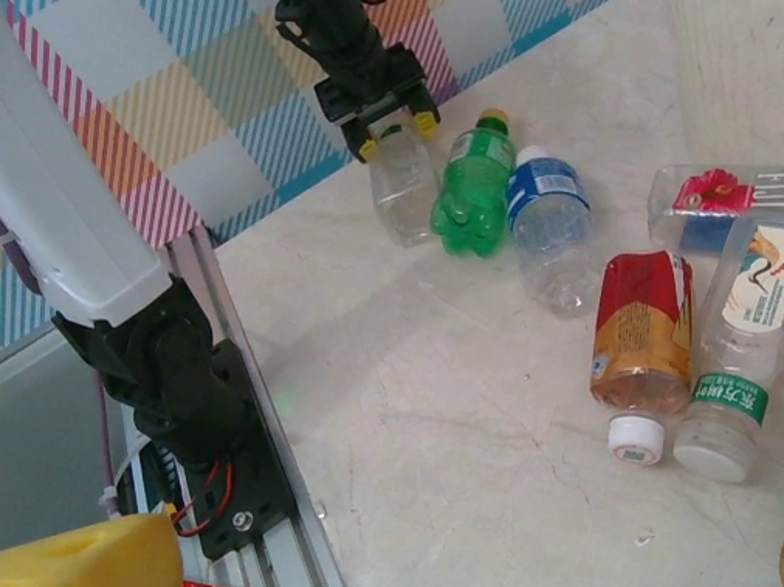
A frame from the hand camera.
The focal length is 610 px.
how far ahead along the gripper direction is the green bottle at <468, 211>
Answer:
Around 40.9cm forward.
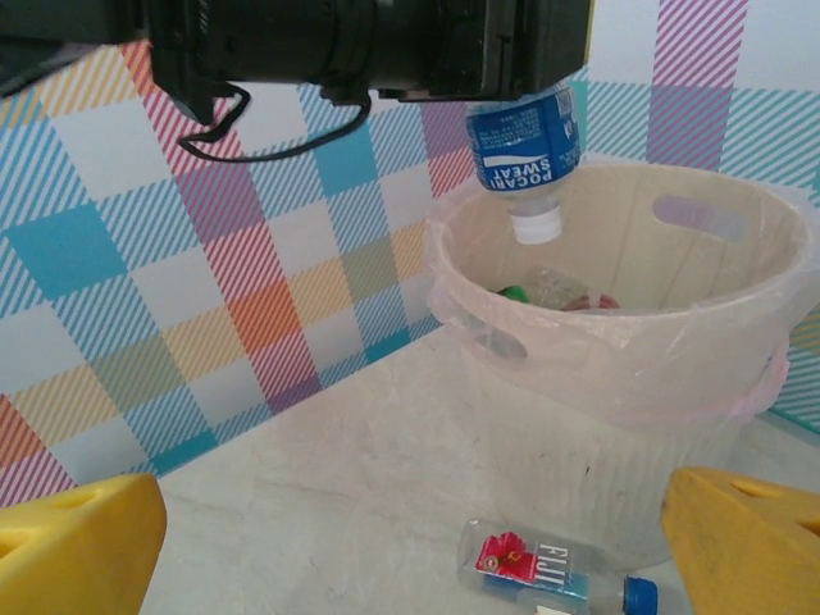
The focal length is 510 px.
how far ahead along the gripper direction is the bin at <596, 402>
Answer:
Around 19.6cm forward.
